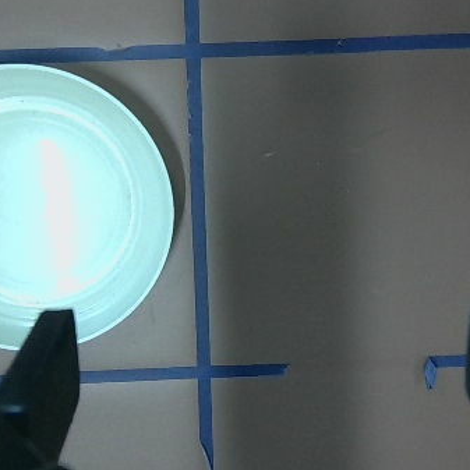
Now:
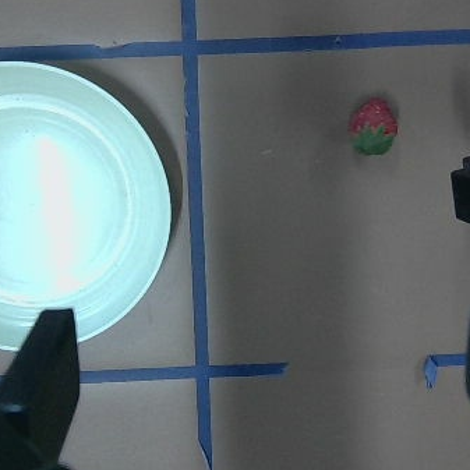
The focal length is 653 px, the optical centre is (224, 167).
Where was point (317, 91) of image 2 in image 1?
[319, 94]
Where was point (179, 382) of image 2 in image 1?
[180, 383]
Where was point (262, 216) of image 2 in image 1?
[264, 218]
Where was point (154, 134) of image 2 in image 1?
[157, 137]
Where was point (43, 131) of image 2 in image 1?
[48, 133]
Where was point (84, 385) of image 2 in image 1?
[85, 385]
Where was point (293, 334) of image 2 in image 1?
[294, 334]
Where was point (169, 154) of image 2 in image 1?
[172, 156]
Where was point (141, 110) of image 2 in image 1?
[144, 113]
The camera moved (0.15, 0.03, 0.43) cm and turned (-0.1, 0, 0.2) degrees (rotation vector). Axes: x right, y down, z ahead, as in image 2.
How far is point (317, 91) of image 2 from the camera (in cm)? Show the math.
In image 1: (319, 94)
Lens distortion: small
Corrected for the turn = (319, 94) rotated by (0.1, 0, -0.2) degrees = (319, 93)
Shift in x = 319 - 317 = 2 px, too small to triangulate
Estimated depth ≈ 44.4 cm
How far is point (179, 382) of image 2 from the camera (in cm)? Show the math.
In image 1: (180, 383)
Lens distortion: small
Corrected for the turn = (180, 383) rotated by (0.1, 0, -0.2) degrees = (181, 382)
Shift in x = 181 - 179 = 2 px, too small to triangulate
Estimated depth ≈ 48.6 cm
